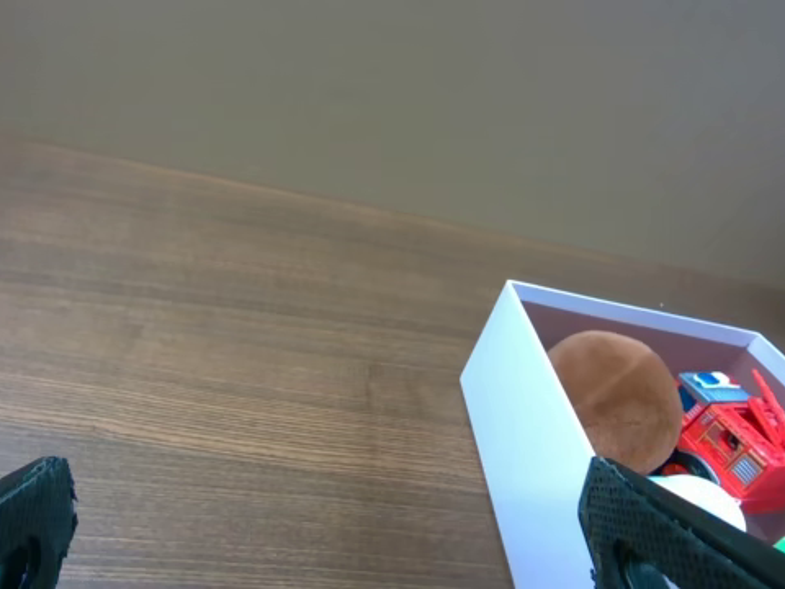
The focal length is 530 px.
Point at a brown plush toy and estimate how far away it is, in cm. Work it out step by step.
Pixel: (617, 382)
Edge pixels: (592, 331), (660, 465)
Apparent span = √((660 − 592)² + (465 − 331)²) = 150 px
True span ≈ 8.5 cm
Depth = focal length × true span / apparent span = 530 × 8.5 / 150 = 30.0 cm
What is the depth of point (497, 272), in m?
0.568
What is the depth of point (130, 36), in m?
0.532
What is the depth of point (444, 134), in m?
0.591
